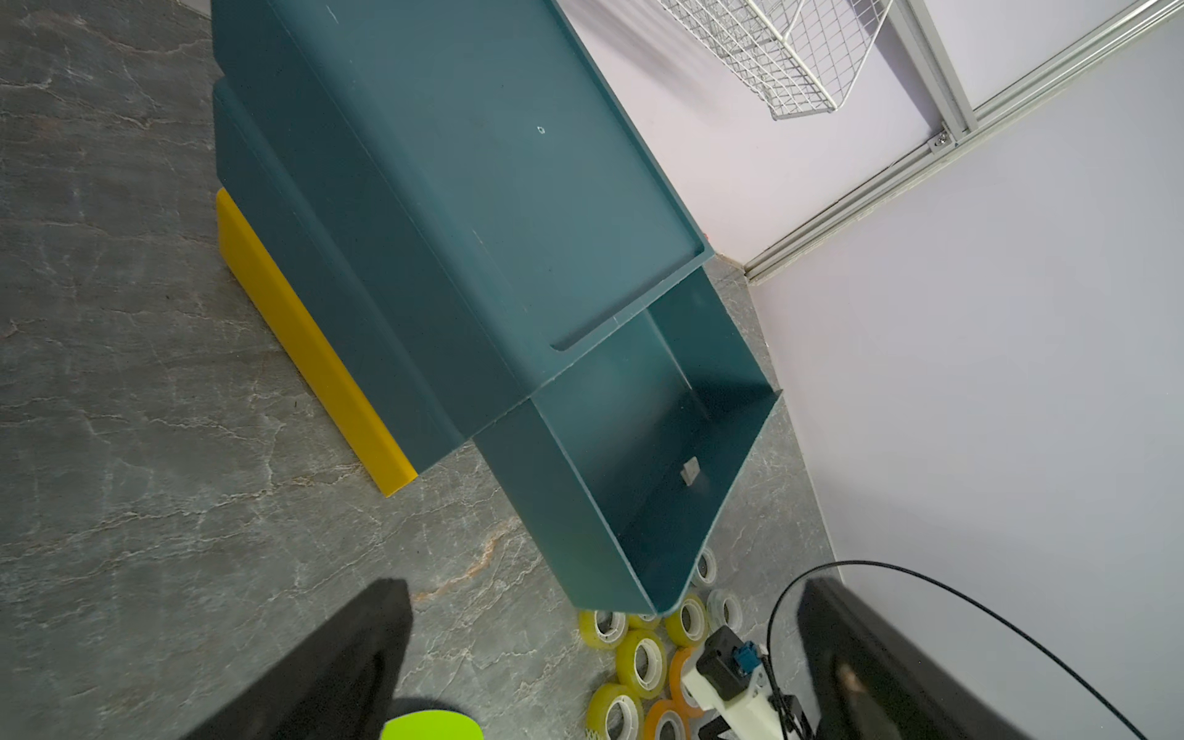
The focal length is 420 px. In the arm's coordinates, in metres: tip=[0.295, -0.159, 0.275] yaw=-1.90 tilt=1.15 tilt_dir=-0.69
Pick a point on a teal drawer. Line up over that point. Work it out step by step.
Teal drawer: pixel (645, 460)
Where the gripper would land: (349, 626)
Gap right in the image ≈ 0.124 m
Gap up in the image ≈ 0.087 m
Image right, in the arm's axes = (cos(yaw), sin(yaw)) = (cos(-1.90), sin(-1.90)) = (-0.323, -0.946)
Image up, in the arm's axes = (-sin(yaw), cos(yaw)) = (0.946, -0.323)
Move = gap right · image right + gap up · image up = 0.124 · (-0.323, -0.946) + 0.087 · (0.946, -0.323) = (0.042, -0.145) m
New position = tip + move = (0.295, -0.159) + (0.042, -0.145) = (0.337, -0.304) m
Distance to move = √(0.042² + (-0.145)²) = 0.151 m
Lined up already (within 0.02 m)? 0.151 ≥ 0.02, so no
